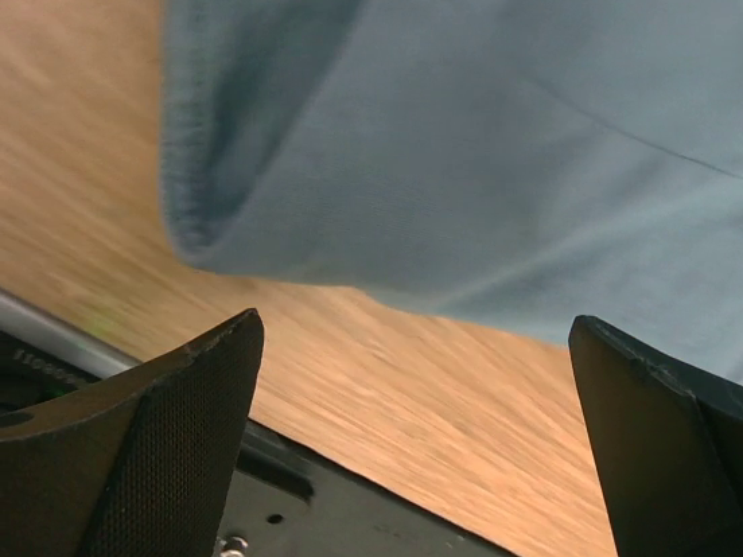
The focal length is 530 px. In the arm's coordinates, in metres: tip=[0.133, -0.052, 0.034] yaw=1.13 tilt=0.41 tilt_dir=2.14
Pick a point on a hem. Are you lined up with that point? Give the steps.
Hem: at (193, 187)
Where the gripper would land: (404, 284)
Error right in the image: about -0.055 m
Error up in the image: about 0.038 m
Image right, in the arm's axes = (cos(yaw), sin(yaw)) = (cos(1.13), sin(1.13)) = (0.427, 0.904)
Image up, in the arm's axes = (-sin(yaw), cos(yaw)) = (-0.904, 0.427)
Move = error right * image right + error up * image up = -0.055 * (0.427, 0.904) + 0.038 * (-0.904, 0.427) = (-0.058, -0.033) m
Goal = tip + move = (0.133, -0.052) + (-0.058, -0.033) = (0.075, -0.085) m
Length of the move = sqrt((-0.058)^2 + (-0.033)^2) = 0.067 m
Lined up (within 0.02 m)? 0.067 >= 0.02, so no
